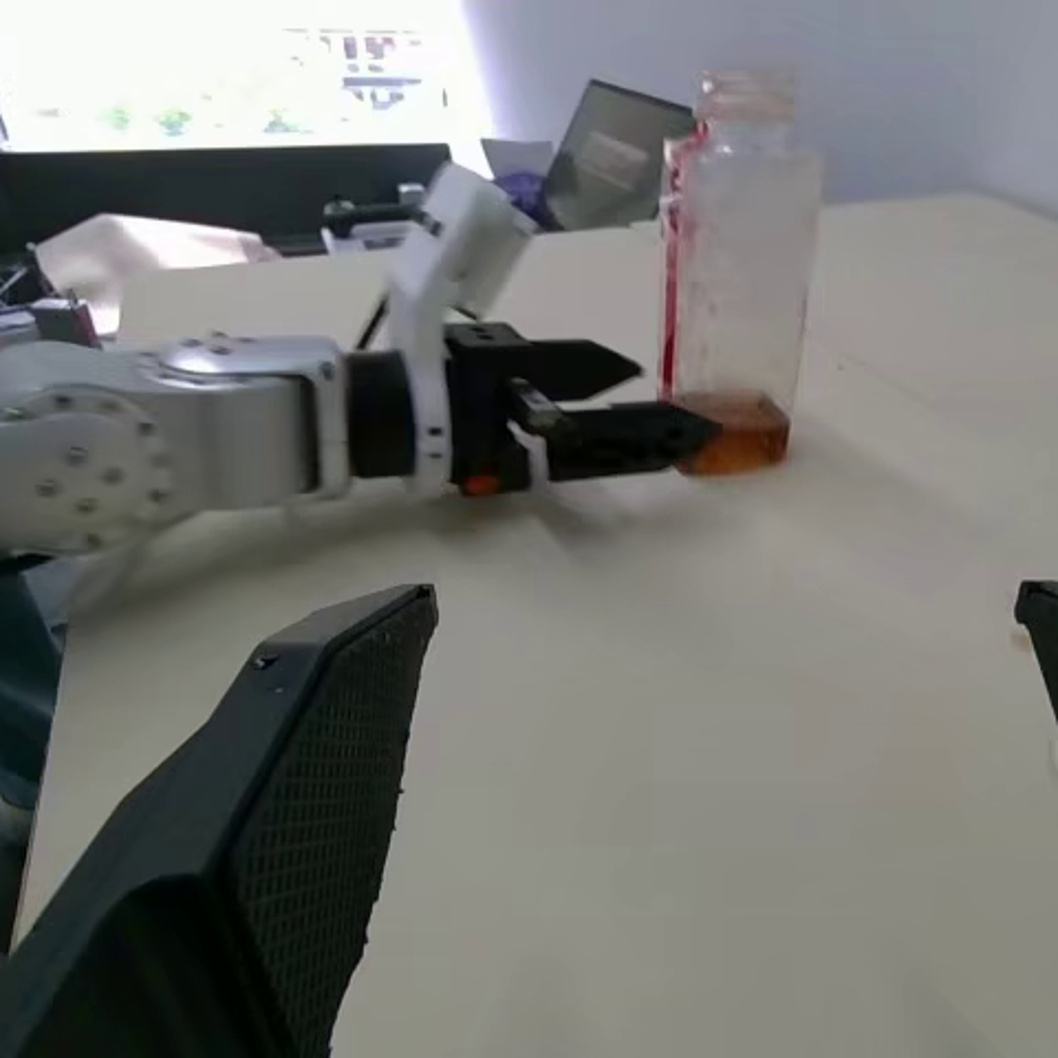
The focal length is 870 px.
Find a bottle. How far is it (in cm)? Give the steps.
Position in the image: (743, 188)
Endpoints: (735, 471), (745, 73)
Size in pixels = √((745 - 735)² + (471 - 73)²) = 398 px
Physical size ≈ 15.4 cm
Distance = focal length × physical size / size in pixels = 870 × 15.4 / 398 = 33.7 cm
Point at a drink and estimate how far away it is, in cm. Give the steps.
Position in the image: (752, 441)
Endpoints: (731, 393), (731, 472)
Size in pixels = 472 - 393 = 79 px
Physical size ≈ 3.4 cm
Distance = focal length × physical size / size in pixels = 870 × 3.4 / 79 = 37.4 cm
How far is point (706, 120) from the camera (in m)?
0.315
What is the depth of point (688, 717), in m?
0.252
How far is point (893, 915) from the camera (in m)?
0.198
